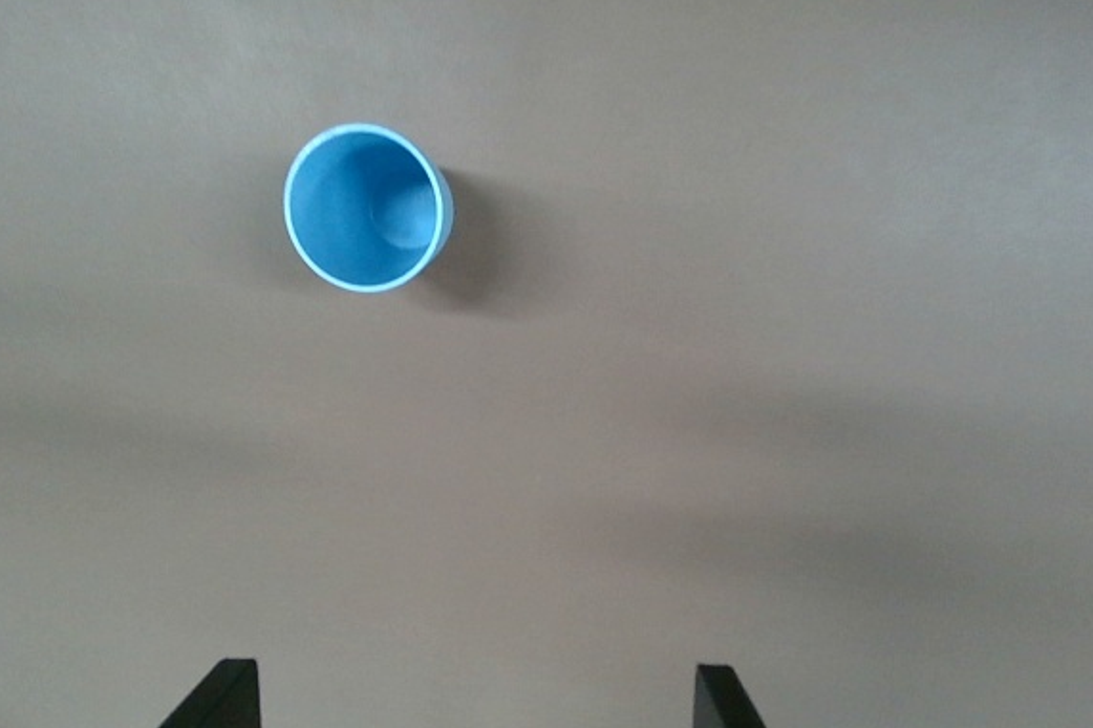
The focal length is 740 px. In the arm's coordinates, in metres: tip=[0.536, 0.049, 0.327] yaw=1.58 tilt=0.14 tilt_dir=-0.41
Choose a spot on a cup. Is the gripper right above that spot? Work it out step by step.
Cup: at (367, 201)
Where the gripper would land: (538, 380)
Gap right in the picture ≈ -0.103 m
Gap up in the picture ≈ 0.113 m
Picture right, in the arm's axes = (cos(yaw), sin(yaw)) = (cos(1.58), sin(1.58)) = (-0.009, 1.000)
Picture up, in the arm's axes = (-sin(yaw), cos(yaw)) = (-1.000, -0.009)
Move = gap right × picture right + gap up × picture up = -0.103 × (-0.009, 1.000) + 0.113 × (-1.000, -0.009) = (-0.112, -0.104) m
Target = tip + move = (0.536, 0.049) + (-0.112, -0.104) = (0.424, -0.055) m
Length of the move = √((-0.112)² + (-0.104)²) = 0.153 m
Lined up (within 0.02 m)? 0.153 ≥ 0.02, so no
